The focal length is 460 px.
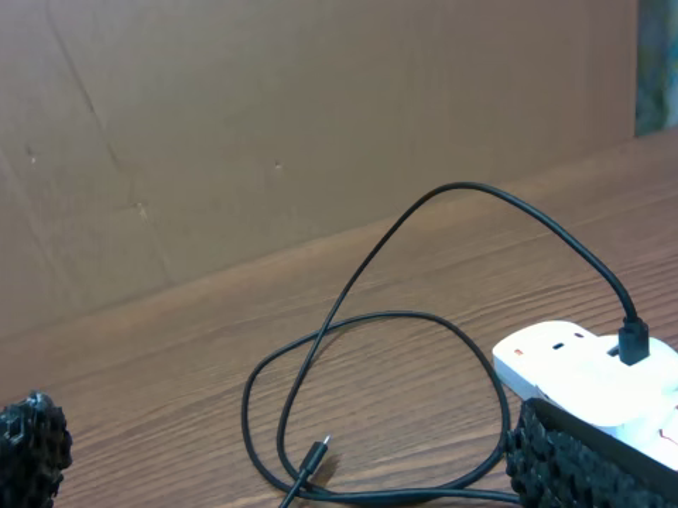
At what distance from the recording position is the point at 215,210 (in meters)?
0.61

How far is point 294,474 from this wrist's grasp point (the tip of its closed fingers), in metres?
0.24

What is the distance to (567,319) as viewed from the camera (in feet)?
1.27

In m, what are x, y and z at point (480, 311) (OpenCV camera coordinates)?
(0.125, 0.051, 0.421)

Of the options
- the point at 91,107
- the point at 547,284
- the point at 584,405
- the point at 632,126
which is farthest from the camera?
the point at 632,126

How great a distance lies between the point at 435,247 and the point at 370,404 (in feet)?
0.78

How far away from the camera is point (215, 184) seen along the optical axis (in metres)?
0.60

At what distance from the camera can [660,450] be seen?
24.6cm

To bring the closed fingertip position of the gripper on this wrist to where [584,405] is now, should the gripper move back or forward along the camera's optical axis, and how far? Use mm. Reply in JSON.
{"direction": "forward", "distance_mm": 162}

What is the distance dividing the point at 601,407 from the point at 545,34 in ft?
1.67

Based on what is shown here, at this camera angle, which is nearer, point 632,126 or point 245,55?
point 245,55

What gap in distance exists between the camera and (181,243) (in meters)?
0.62

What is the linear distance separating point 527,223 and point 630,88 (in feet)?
0.91

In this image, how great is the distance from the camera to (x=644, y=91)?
0.68 meters

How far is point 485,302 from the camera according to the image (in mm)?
429

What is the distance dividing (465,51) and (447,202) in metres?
0.19

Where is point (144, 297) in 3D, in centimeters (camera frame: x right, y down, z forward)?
(-27.9, 6.2, 63.4)

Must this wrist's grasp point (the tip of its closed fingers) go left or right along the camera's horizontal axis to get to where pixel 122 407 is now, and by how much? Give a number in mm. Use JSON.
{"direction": "left", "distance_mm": 199}

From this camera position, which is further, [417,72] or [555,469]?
[417,72]

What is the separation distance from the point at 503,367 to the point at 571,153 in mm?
451

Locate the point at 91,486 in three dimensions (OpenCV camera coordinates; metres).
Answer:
(-0.196, 0.185, 0.344)

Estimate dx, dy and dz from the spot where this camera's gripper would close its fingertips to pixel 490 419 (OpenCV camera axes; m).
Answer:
(0.110, 0.077, 0.223)

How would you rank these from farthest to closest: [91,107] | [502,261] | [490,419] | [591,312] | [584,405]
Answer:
[91,107] > [502,261] > [591,312] > [490,419] > [584,405]

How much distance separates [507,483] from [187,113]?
511mm

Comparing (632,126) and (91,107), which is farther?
(632,126)

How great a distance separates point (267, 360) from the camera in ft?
1.41

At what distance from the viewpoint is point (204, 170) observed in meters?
0.59
